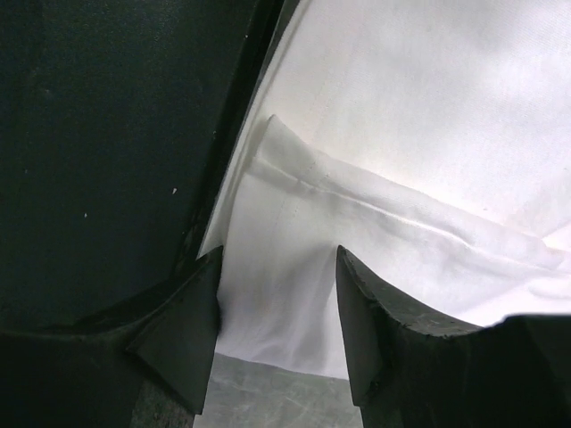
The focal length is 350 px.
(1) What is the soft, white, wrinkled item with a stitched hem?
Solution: It is a piece of white fabric, probably a garment such as a t-shirt.
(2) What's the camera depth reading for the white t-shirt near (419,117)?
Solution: 0.139 metres
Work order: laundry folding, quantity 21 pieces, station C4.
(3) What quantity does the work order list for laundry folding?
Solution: 21 pieces
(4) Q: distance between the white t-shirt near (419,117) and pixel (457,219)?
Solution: 0.048 metres
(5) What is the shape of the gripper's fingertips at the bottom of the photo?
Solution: They taper upward to narrow, blunt tips.
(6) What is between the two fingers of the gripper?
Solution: Part of a white cloth is between the gripper's fingers.
